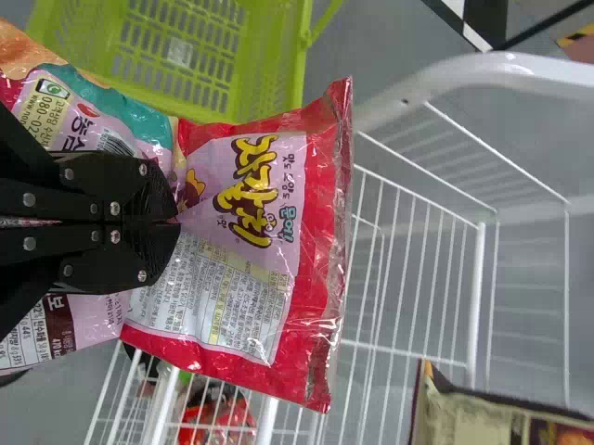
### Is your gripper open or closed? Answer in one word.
Closed

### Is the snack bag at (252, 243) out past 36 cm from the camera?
no

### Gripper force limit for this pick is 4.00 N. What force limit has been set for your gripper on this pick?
4.00 N

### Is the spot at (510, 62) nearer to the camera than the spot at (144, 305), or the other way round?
spot at (144, 305)

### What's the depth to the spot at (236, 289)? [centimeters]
16.9

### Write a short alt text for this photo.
Robot gripper holding Korean snack bags

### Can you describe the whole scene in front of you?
My black gripper is holding packaged snacks with Korean writing, including a mostly red and pink one, above a white wire rack. A bright green plastic basket sits on the grey floor, and more packages are visible near the bottom of the view.

